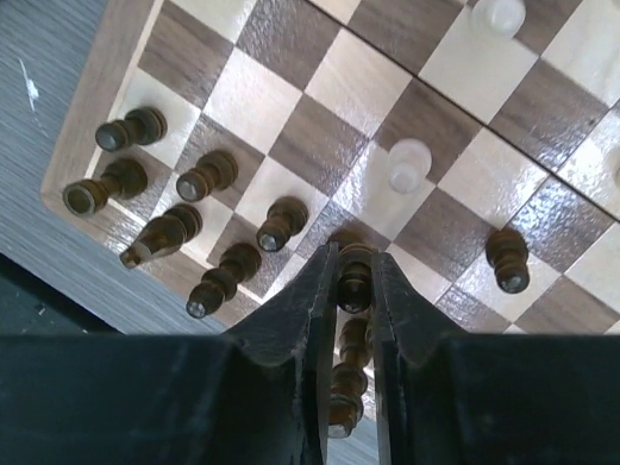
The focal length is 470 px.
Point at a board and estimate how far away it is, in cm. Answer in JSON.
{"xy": [295, 45], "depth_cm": 16.8}
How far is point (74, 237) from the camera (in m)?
0.25
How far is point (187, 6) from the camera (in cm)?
16.9
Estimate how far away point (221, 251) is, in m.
0.20
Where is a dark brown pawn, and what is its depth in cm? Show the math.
Position in the image: (124, 181)
Edge pixels: (68, 207), (143, 169)
Apparent span = √((143 − 68)² + (207 − 169)²) = 84 px
Real span ≈ 3.2 cm
Depth = focal length × real span / apparent span = 470 × 3.2 / 84 = 17.9 cm
